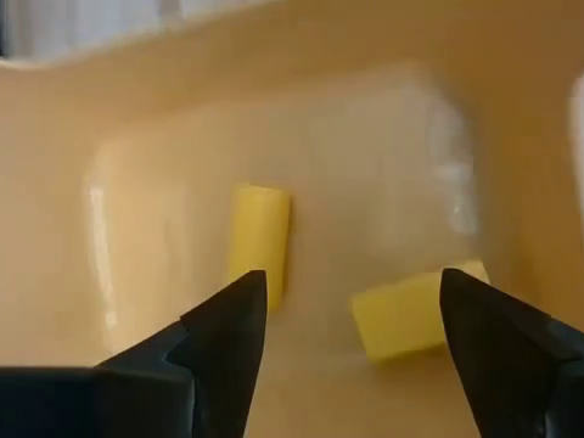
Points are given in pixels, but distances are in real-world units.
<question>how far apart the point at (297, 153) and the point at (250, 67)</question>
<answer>Looks like 5.1 cm.</answer>
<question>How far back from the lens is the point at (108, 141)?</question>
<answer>Maybe 24.4 cm.</answer>
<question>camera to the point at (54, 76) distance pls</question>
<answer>Depth: 18.6 cm.</answer>
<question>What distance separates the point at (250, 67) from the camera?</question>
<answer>The camera is 19.1 cm from the point at (250, 67).</answer>
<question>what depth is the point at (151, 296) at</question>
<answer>It's roughly 24.8 cm from the lens.</answer>
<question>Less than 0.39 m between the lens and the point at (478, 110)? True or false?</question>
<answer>true</answer>
